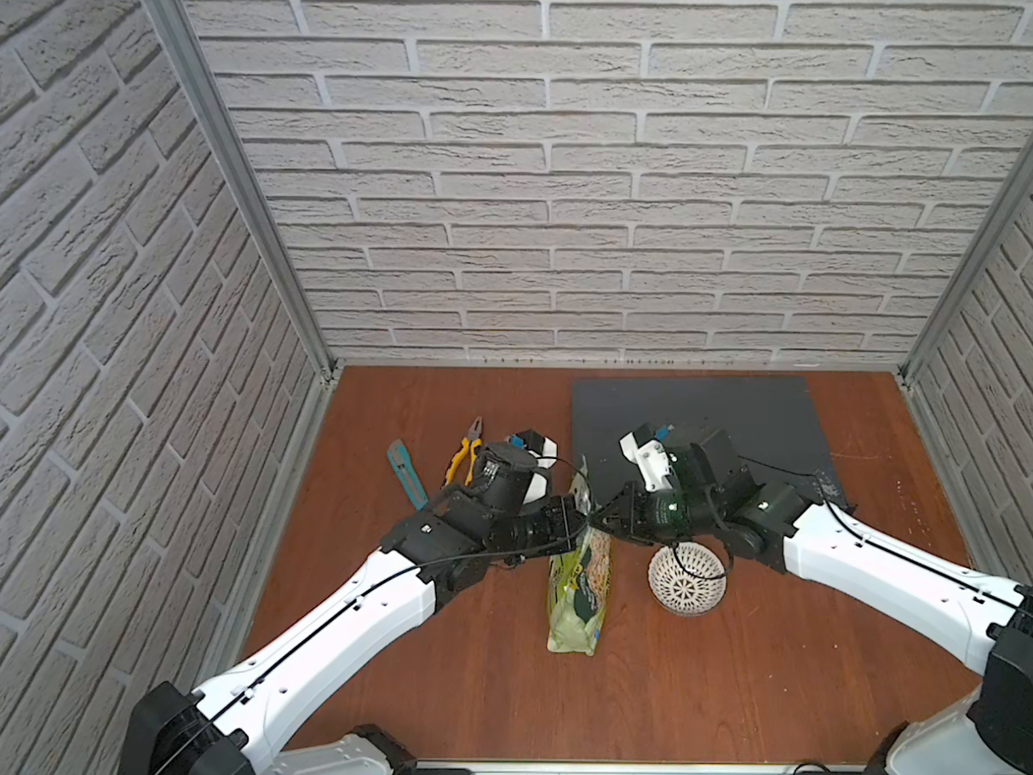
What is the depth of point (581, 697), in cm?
83.5
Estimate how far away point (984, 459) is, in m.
1.051
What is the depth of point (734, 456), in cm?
63.1
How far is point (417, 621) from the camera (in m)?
0.535
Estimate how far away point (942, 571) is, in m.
0.493
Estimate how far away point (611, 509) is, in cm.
76.6
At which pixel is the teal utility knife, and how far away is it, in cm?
(404, 464), 106.5 cm
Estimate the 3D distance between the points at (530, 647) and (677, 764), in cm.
24.7
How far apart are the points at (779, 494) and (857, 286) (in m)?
0.673
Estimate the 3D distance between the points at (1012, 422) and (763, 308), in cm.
44.7
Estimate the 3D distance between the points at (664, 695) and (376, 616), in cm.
49.4
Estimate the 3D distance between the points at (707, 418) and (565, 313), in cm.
33.2
